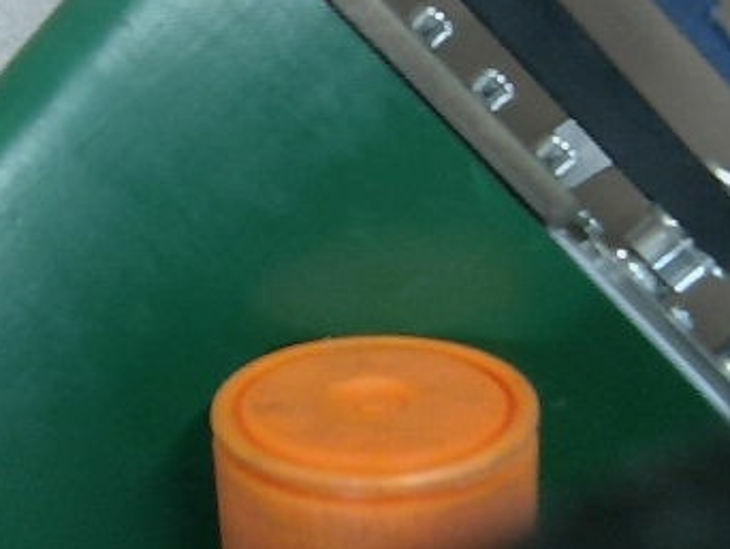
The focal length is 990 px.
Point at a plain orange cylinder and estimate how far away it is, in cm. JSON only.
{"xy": [374, 453], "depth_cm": 13.3}
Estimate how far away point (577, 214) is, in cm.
15.2
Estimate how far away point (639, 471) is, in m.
0.160
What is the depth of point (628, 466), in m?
0.162
